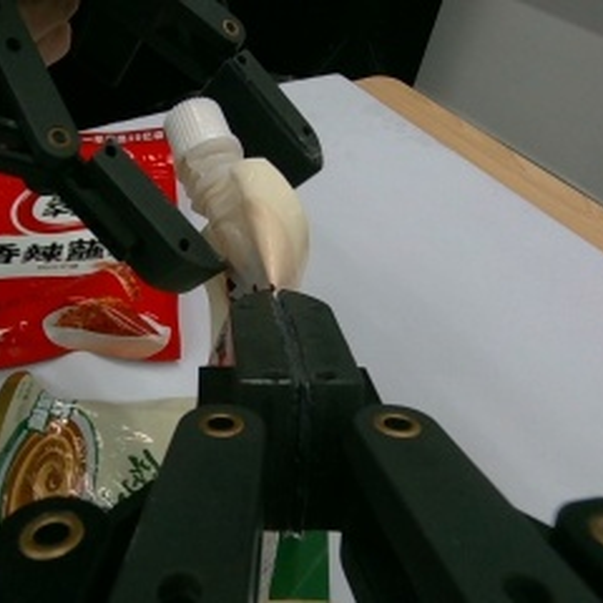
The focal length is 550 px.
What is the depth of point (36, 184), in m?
0.132
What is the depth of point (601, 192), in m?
1.364
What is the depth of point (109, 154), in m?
0.130
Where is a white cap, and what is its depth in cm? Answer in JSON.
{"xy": [197, 124], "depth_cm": 13.7}
